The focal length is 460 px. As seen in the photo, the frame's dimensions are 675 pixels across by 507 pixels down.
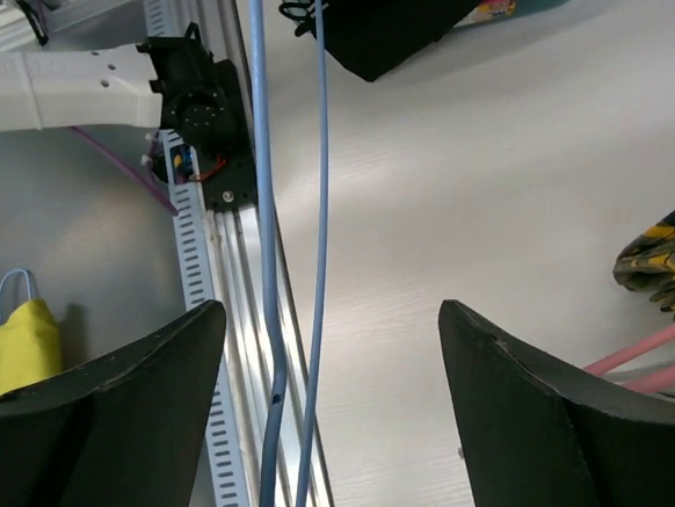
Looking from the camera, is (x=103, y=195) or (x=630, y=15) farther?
(x=103, y=195)

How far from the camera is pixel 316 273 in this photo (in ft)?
1.702

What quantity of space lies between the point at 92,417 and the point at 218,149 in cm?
50.6

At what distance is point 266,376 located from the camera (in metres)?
0.512

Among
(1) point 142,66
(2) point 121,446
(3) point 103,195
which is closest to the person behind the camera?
(2) point 121,446

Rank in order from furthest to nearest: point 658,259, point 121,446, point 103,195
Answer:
point 103,195, point 658,259, point 121,446

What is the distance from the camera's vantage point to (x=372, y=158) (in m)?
0.524

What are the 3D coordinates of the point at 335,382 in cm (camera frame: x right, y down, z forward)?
(-0.2, 13.9, 49.4)

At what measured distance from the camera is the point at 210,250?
553 millimetres

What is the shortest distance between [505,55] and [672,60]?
0.166 metres

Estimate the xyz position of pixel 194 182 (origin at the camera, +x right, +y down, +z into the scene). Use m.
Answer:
(-0.180, -0.089, 0.573)

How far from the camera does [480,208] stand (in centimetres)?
48.6

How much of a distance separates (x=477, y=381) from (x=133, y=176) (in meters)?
0.578

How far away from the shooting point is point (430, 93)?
519mm

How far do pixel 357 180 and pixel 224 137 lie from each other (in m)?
0.160

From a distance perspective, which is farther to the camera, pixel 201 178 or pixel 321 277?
pixel 201 178

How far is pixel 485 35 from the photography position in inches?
20.25

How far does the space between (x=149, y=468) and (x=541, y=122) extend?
1.657 feet

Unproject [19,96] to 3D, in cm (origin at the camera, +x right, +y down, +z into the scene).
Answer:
(-26.2, -12.9, 37.1)

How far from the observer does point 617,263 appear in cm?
37.1

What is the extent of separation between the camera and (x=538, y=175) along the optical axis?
47.6 centimetres

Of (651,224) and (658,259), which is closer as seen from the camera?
(658,259)

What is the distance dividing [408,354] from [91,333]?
40.0cm
